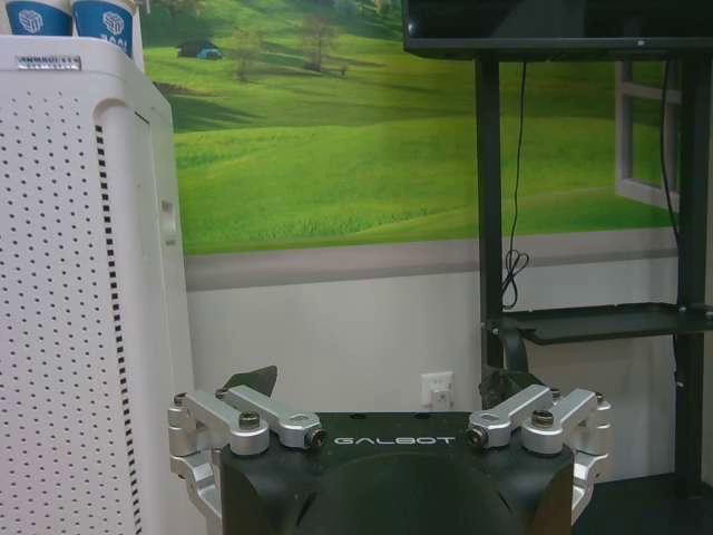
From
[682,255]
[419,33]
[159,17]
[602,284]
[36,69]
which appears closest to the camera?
[36,69]

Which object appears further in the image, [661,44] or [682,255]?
[682,255]

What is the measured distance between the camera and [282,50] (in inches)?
39.52

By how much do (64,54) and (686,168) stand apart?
1.250 metres

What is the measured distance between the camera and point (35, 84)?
0.515 meters

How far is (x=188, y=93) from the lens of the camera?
0.982 metres

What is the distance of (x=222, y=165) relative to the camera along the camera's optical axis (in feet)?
3.303

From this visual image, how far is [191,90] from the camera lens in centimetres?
98.2

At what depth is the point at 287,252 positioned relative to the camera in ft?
3.436

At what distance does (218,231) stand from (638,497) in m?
1.252

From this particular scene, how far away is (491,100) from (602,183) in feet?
1.395

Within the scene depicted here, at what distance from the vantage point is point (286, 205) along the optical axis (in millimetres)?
1037

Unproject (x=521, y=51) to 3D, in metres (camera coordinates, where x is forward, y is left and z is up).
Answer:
(0.860, -0.323, 0.438)

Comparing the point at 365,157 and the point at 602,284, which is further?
the point at 602,284

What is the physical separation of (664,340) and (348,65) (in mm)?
1126

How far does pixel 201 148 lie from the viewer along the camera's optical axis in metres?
0.996

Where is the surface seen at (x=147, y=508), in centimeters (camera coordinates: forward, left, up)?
(59.4, 28.6, -32.0)

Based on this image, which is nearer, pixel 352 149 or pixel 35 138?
pixel 35 138

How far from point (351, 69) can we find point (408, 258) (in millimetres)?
467

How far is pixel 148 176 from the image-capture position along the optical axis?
641 millimetres

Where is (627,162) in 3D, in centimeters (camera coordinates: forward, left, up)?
(115.5, -71.4, 29.6)

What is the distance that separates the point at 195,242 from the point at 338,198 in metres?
0.347

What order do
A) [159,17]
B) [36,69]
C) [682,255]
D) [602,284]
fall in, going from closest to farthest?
[36,69] < [159,17] < [682,255] < [602,284]
